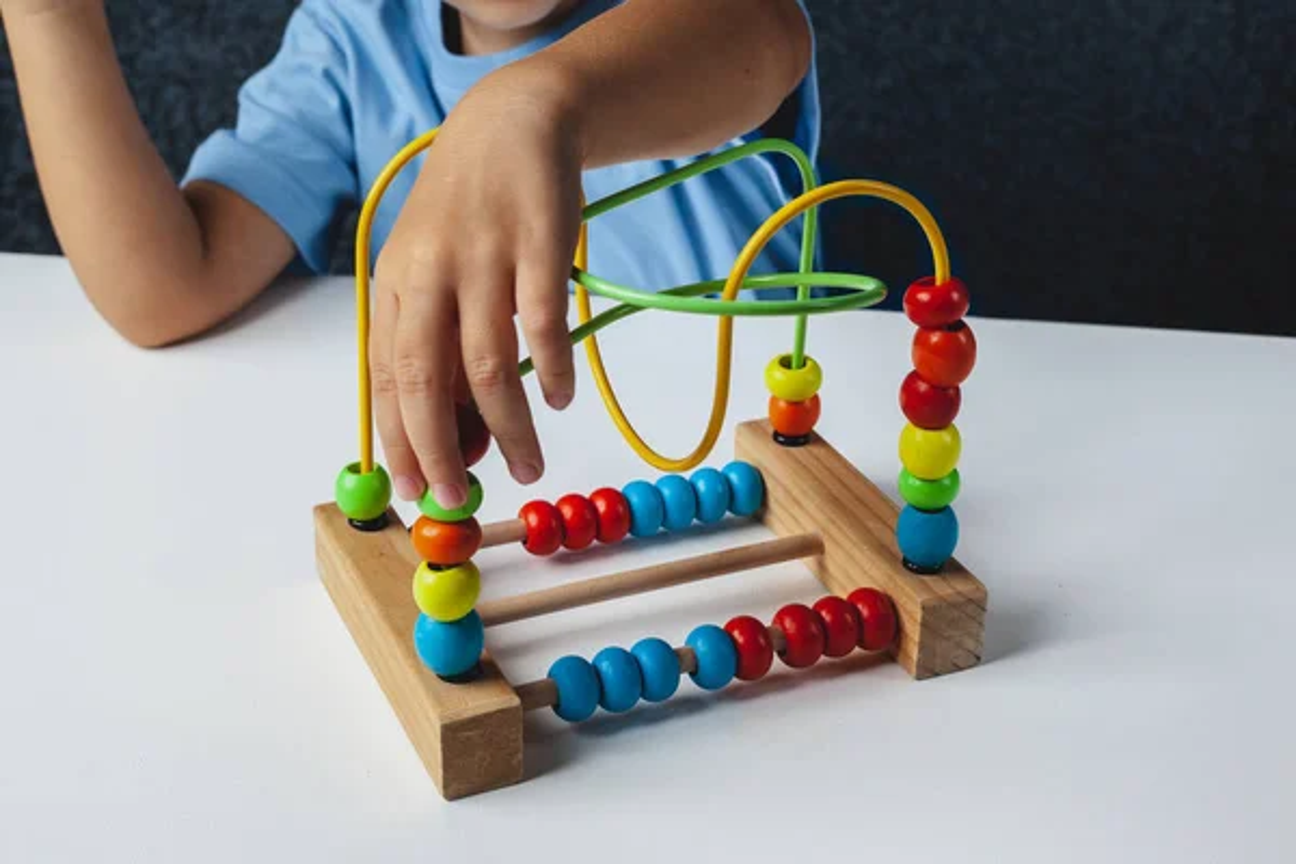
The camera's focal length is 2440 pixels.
[INFO] the wooden base frame at column 497, row 707 range from camera: 68 cm
